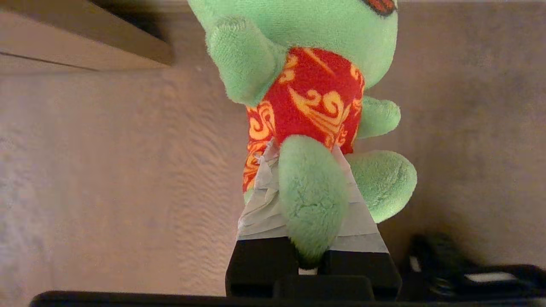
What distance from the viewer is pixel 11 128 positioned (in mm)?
621

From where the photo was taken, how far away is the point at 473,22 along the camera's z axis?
1.954 ft

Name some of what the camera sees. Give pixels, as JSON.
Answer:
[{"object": "green frog", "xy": [316, 107]}]

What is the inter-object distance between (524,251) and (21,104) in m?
1.26

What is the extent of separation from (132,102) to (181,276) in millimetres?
446

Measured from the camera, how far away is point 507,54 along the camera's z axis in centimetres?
61.0

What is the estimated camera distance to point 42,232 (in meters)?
0.68

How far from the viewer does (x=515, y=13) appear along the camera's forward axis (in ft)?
1.95

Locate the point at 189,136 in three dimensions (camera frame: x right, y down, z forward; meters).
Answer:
(-0.193, -0.048, 0.633)

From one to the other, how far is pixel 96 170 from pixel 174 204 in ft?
0.65

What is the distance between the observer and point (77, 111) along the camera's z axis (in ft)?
2.02

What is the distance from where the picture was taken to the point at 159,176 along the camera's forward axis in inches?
25.63

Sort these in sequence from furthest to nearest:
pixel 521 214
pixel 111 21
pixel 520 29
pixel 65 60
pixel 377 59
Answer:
pixel 521 214 → pixel 520 29 → pixel 65 60 → pixel 111 21 → pixel 377 59

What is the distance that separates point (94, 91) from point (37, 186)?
10.80 inches

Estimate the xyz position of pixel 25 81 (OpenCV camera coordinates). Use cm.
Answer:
(-54.3, -16.7, 59.8)

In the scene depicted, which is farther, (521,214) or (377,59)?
(521,214)

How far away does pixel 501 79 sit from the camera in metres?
0.62

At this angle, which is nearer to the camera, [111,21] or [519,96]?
[111,21]
